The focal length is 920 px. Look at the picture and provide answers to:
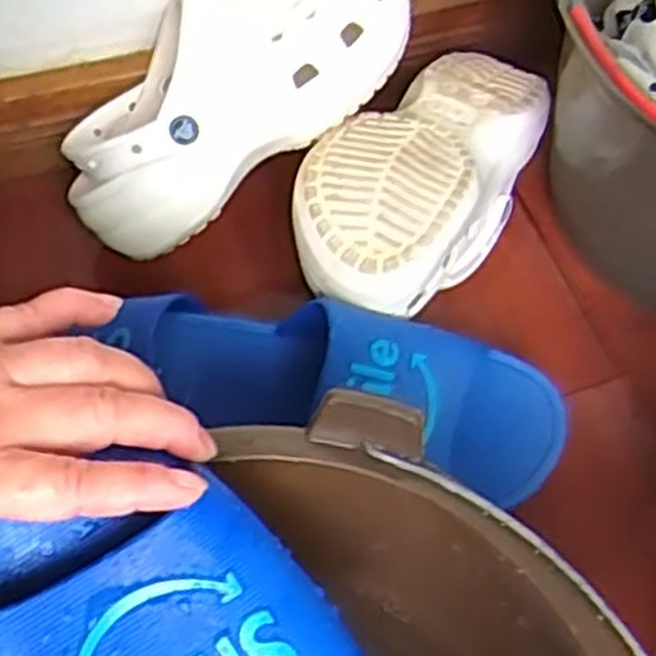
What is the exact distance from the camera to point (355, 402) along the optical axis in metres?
0.33

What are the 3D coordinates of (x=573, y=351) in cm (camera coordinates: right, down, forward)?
(15.7, 1.5, 58.5)

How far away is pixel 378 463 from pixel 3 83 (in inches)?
15.32

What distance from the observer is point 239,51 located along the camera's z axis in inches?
20.97

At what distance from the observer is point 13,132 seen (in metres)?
0.61

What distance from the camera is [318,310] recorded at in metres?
0.49

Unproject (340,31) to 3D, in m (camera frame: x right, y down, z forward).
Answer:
(0.007, -0.168, 0.530)

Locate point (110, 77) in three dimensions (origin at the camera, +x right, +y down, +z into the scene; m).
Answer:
(-0.139, -0.160, 0.598)

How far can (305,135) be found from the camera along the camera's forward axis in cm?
54.7

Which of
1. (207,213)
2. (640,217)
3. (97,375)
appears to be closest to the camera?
(97,375)

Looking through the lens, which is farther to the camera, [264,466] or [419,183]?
[419,183]

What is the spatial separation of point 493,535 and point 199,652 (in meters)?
0.11

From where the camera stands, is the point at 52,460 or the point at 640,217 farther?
the point at 640,217

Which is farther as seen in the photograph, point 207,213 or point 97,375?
point 207,213

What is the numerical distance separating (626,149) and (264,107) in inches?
8.88

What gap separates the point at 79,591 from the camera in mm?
280

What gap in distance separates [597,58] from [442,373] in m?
0.18

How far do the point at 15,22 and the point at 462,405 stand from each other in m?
0.35

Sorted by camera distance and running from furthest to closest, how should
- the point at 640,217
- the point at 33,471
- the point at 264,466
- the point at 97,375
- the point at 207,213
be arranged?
the point at 207,213 > the point at 640,217 > the point at 264,466 > the point at 97,375 > the point at 33,471

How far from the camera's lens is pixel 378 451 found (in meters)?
0.34

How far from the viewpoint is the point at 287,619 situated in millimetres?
296

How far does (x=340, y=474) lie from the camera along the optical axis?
0.34 m

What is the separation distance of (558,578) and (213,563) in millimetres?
119
